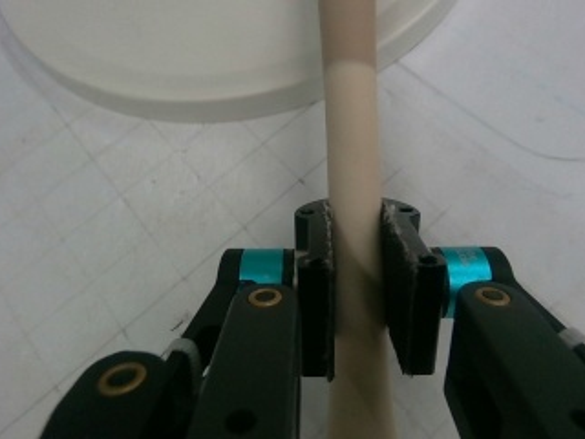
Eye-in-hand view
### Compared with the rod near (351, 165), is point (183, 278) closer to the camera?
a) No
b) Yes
a

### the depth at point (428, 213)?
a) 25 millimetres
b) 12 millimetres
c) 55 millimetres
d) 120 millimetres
d

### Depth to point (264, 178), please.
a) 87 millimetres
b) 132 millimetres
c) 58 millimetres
b

